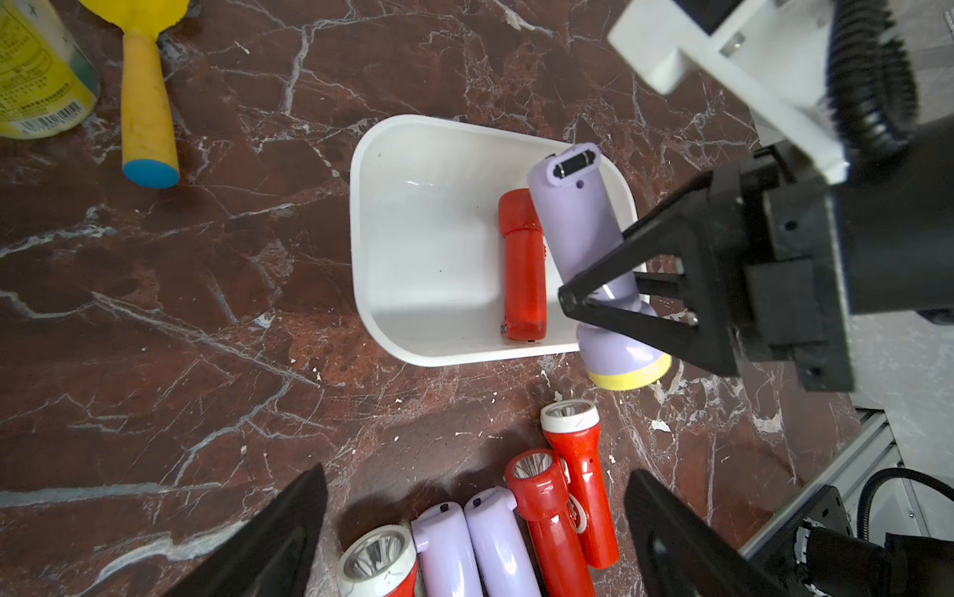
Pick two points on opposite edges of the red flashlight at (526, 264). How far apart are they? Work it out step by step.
Physical span ~ 3.4 cm
Edge pixels: (504, 266), (544, 264)
Span in the image = sqrt((544 - 504)**2 + (266 - 264)**2) = 40 px
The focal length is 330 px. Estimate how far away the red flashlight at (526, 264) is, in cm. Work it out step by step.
Distance from the camera = focal length * physical span / span in the image = 330 * 3.4 / 40 = 28.1 cm
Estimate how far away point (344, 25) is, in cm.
29.8
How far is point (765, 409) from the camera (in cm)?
42.9
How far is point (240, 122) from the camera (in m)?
0.25
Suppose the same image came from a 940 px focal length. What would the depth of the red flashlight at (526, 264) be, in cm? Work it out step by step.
Distance from the camera = focal length * physical span / span in the image = 940 * 3.4 / 40 = 79.9 cm
